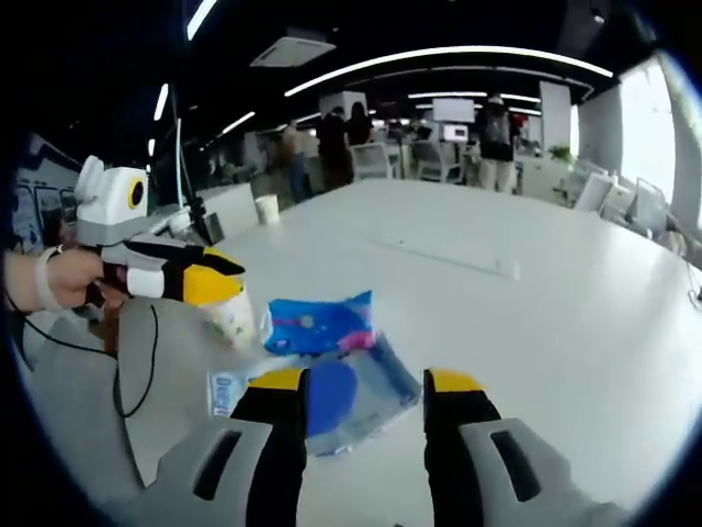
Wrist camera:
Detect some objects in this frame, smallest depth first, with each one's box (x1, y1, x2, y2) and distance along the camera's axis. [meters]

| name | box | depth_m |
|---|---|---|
| clear blue plastic package | [306, 334, 421, 457] | 0.196 |
| white cup | [201, 287, 257, 354] | 0.239 |
| clear blue plastic package | [262, 291, 374, 355] | 0.271 |
| white cup | [254, 194, 280, 225] | 0.654 |
| white office chair | [411, 141, 464, 183] | 2.591 |
| white office chair | [350, 143, 397, 181] | 2.658 |
| computer monitor | [441, 124, 468, 144] | 2.666 |

